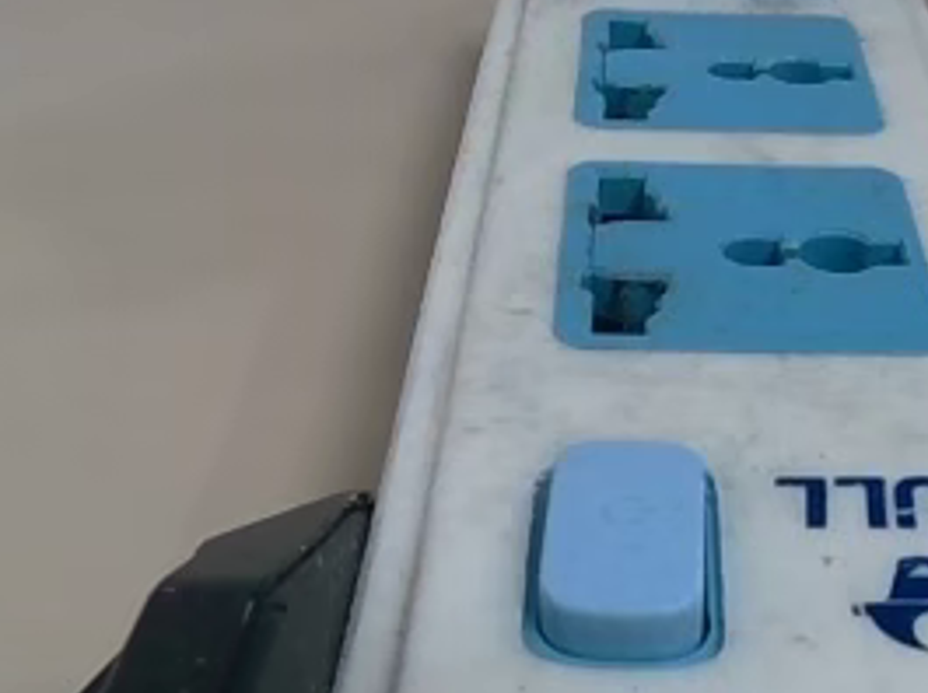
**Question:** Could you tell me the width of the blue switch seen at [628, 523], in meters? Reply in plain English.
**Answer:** From the image, the width of the blue switch seen at [628, 523] is estimated at 0.011 m.

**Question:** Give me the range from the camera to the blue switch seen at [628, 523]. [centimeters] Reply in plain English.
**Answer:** The depth of the blue switch seen at [628, 523] is 9.0 cm.

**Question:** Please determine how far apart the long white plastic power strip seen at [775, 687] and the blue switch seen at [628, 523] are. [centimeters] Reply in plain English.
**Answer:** The vector from the long white plastic power strip seen at [775, 687] to the blue switch seen at [628, 523] has a length of 1.5 cm.

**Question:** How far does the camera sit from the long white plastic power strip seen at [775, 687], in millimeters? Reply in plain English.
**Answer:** From the viewpoint of this photo, the long white plastic power strip seen at [775, 687] is 84 mm away.

